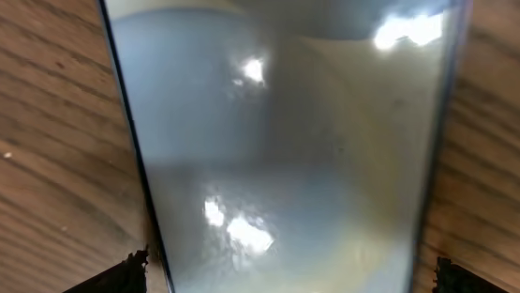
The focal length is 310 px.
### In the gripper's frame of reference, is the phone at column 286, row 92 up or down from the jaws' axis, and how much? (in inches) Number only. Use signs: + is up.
2.2

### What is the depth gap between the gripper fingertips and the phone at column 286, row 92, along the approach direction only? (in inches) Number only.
0.3

